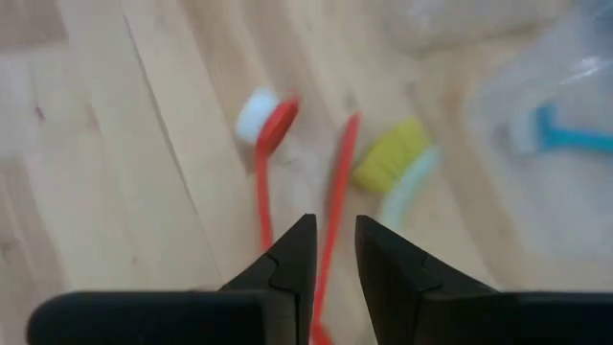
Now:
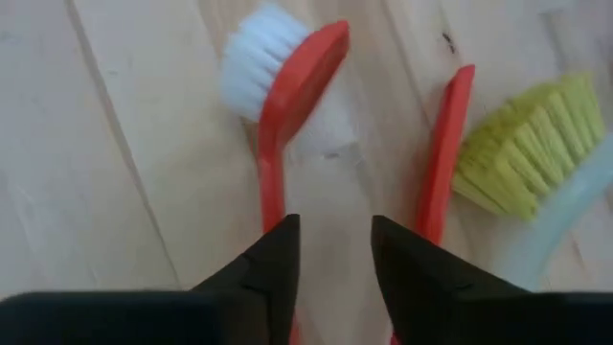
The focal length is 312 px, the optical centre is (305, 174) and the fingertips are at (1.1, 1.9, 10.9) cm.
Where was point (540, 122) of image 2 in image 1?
[394, 144]
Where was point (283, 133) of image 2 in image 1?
[267, 151]
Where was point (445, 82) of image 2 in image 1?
[345, 123]
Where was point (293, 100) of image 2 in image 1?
[272, 134]
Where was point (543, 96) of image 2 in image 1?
[397, 130]
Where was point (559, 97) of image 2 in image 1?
[404, 131]
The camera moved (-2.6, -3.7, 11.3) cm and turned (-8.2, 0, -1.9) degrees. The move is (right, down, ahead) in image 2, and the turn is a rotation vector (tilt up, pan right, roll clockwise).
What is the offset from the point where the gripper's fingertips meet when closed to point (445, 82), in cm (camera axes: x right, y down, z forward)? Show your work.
Match in image 1: (345, 123)
Lens distortion: small
With the camera's turn undone = (345, 123) rotated by (8.2, 0, 1.9) degrees = (349, 77)
Disparity in x = 349 - 445 = -96 px
Pixels from centre = 349 - 305 = 44 px
Depth = (focal length * move right - pixels from centre * move ahead) / disparity = (312 * (-2.6) - 44 * 11.3) / (-96) = (-811.2 - 497.2) / (-96) = -1308.4 / (-96) = 13.6 cm
Right of the camera = (x - centre x) * depth / focal length = (445 - 305) * 13.6 / 312 = 6.1 cm
Down from the camera = (y - centre y) * depth / focal length = (82 - 174) * 13.6 / 312 = -4.0 cm
From the fingertips = (right, down, depth) - fingertips = (6.1, -4.0, 13.6) - (1.1, 1.9, 10.9) = (5.0, -5.9, 2.7) cm
Between the fingers? no
